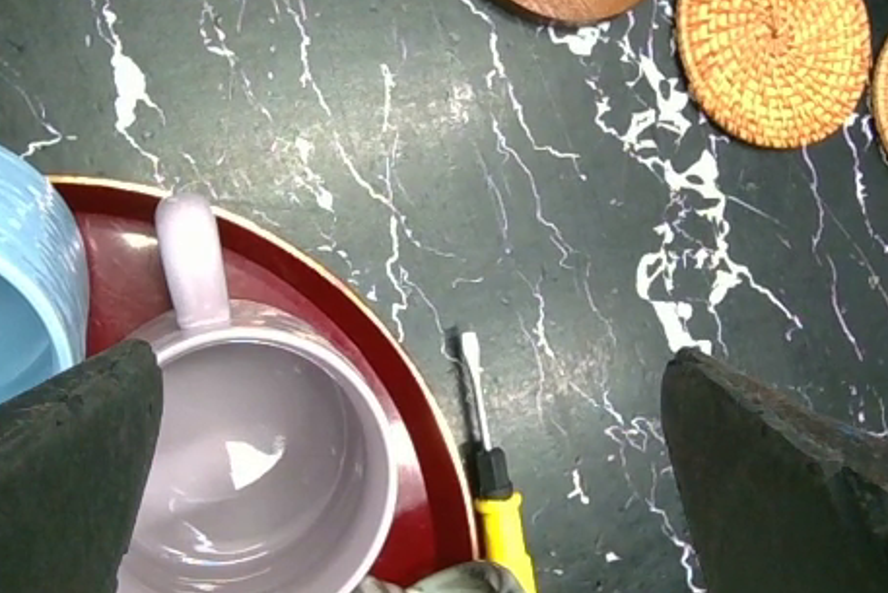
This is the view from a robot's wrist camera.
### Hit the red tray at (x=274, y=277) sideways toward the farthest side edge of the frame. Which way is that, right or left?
right

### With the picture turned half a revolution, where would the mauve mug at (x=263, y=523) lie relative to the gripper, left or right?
right

